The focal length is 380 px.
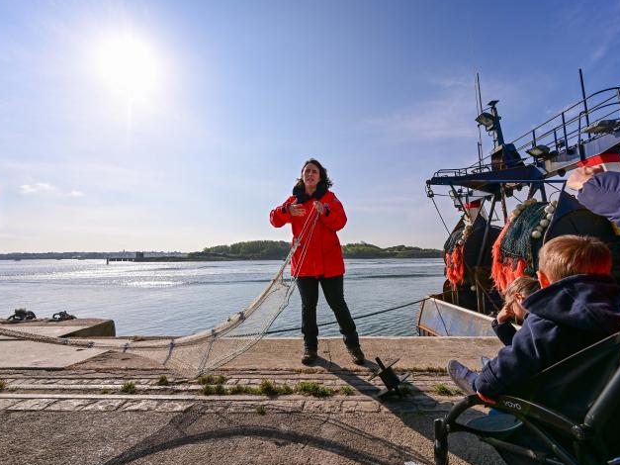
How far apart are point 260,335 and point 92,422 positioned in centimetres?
166

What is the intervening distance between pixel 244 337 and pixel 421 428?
197 cm

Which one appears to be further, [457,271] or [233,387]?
[457,271]

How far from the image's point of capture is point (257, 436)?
2.85 metres

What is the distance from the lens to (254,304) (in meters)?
4.05

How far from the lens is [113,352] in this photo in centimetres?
530

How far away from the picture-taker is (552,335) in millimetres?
1616

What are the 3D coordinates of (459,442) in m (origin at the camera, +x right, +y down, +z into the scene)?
(1.07, 1.50, 2.71)

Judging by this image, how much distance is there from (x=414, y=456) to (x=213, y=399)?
189cm

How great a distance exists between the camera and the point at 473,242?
10722 millimetres

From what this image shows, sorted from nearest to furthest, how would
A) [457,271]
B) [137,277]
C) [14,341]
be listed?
[14,341] → [457,271] → [137,277]

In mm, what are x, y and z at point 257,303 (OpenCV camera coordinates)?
(-559, 755, 4033)

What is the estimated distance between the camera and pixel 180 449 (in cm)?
268

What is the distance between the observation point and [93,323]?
28.6ft

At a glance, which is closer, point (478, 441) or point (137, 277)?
point (478, 441)

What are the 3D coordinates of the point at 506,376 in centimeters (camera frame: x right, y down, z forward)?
(88, 65, 170)

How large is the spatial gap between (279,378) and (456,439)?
6.38ft

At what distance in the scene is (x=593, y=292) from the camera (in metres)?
1.56

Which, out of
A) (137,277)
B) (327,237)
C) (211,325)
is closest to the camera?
(327,237)

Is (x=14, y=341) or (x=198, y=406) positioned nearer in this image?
(x=198, y=406)

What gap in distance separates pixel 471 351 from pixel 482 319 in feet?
14.6

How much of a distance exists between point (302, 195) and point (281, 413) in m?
2.65

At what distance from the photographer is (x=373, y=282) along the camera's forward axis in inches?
1539
